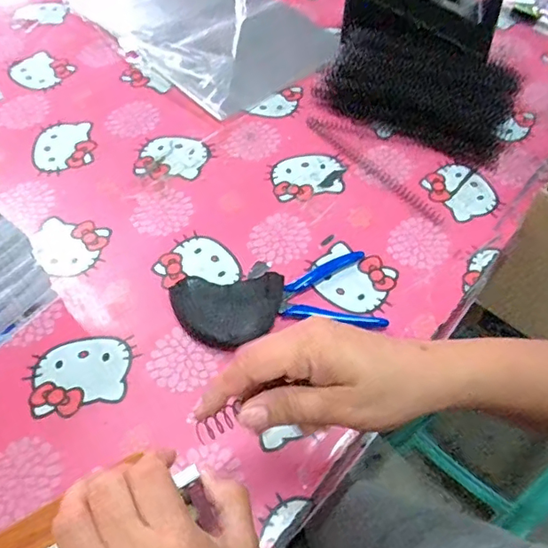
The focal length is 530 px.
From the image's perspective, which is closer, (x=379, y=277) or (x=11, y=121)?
(x=379, y=277)

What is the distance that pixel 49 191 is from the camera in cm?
58.7

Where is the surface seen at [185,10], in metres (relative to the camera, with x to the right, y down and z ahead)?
(-0.134, -0.402, 0.804)

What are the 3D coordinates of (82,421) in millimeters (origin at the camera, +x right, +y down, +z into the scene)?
(-160, 123, 441)

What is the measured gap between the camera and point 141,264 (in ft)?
1.743

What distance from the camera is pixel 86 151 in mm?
621

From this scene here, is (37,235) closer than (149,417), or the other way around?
(149,417)

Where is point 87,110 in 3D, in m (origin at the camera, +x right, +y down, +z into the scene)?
(-0.236, -0.206, 0.667)

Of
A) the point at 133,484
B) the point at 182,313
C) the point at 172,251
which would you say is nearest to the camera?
the point at 133,484

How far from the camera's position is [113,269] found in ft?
1.732

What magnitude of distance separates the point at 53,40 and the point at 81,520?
707mm

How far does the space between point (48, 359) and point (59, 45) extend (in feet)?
1.606

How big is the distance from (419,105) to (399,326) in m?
0.298

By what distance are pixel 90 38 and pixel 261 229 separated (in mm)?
423

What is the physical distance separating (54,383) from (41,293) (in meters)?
0.091

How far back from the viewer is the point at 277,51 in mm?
741

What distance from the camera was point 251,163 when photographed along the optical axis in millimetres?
619

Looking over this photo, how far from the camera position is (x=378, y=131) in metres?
0.643

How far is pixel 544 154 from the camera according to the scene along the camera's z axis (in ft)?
2.042

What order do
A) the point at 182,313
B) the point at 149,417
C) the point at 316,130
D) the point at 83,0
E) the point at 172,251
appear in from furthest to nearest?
1. the point at 83,0
2. the point at 316,130
3. the point at 172,251
4. the point at 182,313
5. the point at 149,417

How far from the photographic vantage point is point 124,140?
63.3cm

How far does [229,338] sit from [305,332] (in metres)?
0.204

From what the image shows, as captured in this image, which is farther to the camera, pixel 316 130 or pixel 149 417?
pixel 316 130
